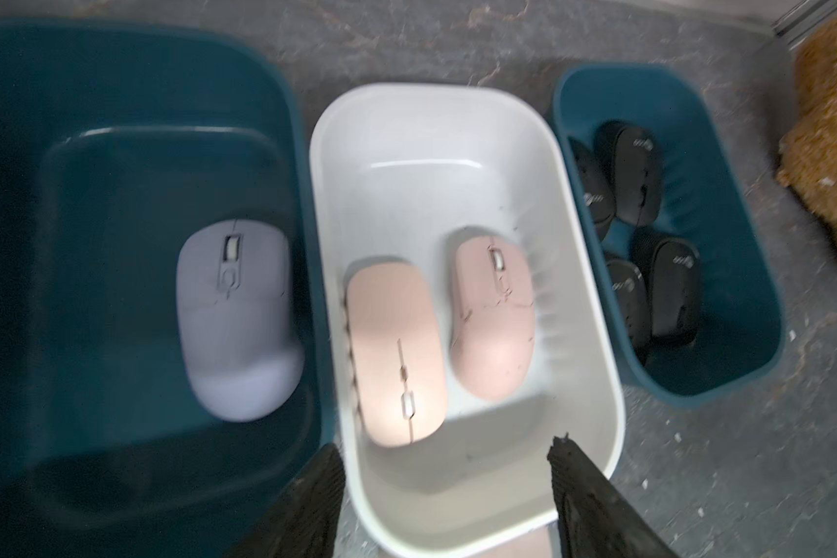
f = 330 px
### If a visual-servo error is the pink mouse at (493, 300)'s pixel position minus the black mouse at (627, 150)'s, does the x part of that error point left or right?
left

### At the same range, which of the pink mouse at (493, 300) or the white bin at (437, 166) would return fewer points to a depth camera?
the pink mouse

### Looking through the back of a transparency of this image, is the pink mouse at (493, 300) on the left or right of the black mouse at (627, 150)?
right

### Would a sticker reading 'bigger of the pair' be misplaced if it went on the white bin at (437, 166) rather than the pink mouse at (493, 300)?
no

